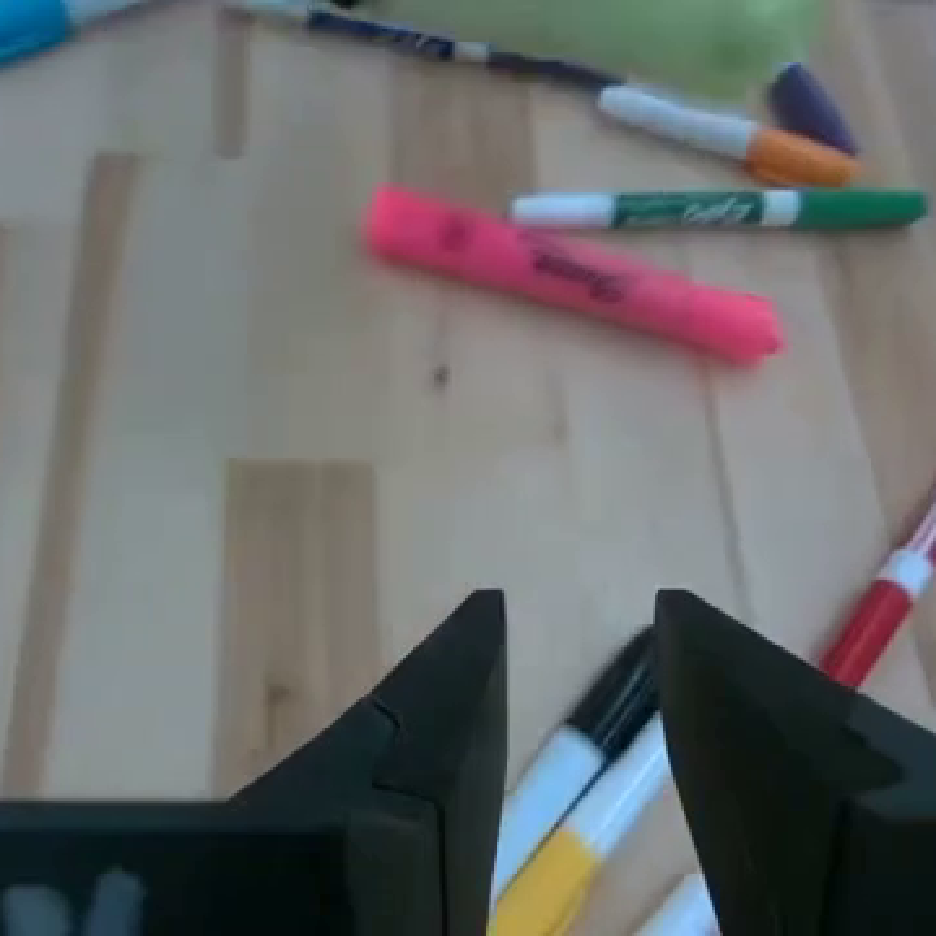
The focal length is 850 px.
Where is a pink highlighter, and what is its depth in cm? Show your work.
Pixel: (425, 232)
Edges: (370, 216), (781, 338)
Size in pixels = √((781 - 370)² + (338 - 216)²) = 429 px
Real size ≈ 12.0 cm
Depth = focal length × real size / size in pixels = 850 × 12.0 / 429 = 23.8 cm
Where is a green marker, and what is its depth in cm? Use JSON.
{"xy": [822, 209], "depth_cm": 26.4}
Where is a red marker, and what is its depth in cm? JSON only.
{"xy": [898, 586], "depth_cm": 21.6}
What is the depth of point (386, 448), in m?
0.223
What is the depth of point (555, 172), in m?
0.267
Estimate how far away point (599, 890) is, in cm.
18.7
